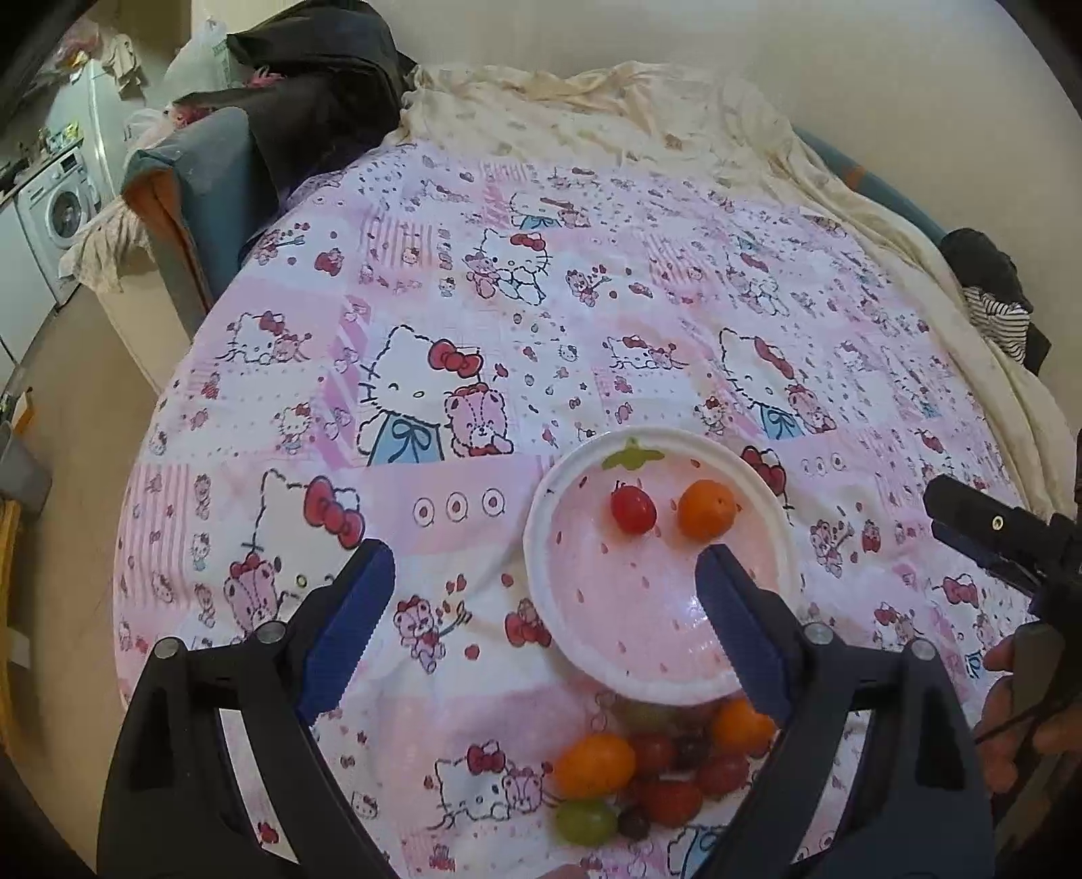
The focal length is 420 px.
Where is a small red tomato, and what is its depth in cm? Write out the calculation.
Location: (634, 510)
Endpoints: (621, 486), (644, 533)
Size in the image = sqrt((644 - 621)**2 + (533 - 486)**2) = 52 px
Physical size ~ 3.6 cm
Distance = focal length * physical size / size in the image = 420 * 3.6 / 52 = 29.1 cm
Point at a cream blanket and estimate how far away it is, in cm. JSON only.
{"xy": [608, 114], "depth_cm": 95.5}
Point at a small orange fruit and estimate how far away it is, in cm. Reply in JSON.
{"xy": [707, 508], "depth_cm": 26.4}
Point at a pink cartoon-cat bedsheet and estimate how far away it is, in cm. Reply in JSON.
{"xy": [433, 284], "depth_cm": 36.8}
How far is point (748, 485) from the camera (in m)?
0.296
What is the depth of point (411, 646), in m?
0.206
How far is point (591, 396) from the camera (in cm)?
32.9
